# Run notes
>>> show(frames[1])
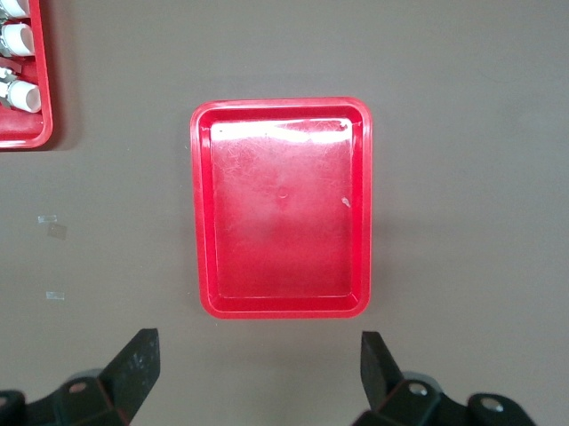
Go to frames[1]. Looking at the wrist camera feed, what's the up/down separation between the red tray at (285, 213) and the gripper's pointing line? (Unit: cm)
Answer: The red tray at (285, 213) is 1.7 cm up.
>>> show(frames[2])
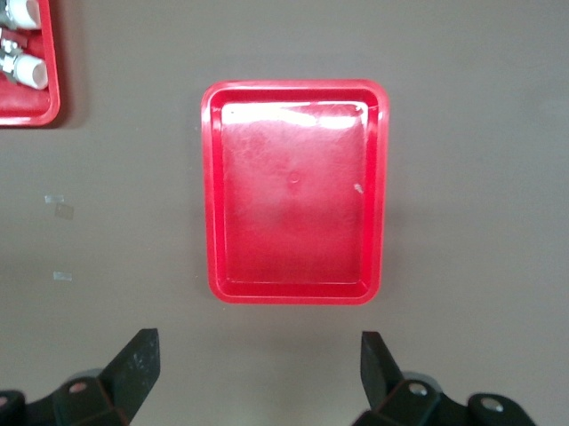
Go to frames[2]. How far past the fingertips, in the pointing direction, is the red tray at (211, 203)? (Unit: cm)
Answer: Approximately 35.7 cm.
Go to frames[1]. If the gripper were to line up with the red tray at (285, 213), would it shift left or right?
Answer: From what I can see, right.
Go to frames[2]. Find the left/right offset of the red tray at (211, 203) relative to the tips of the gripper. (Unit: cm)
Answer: Close to 9.9 cm left.
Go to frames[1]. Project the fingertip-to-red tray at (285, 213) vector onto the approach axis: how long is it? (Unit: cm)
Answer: About 38.5 cm.
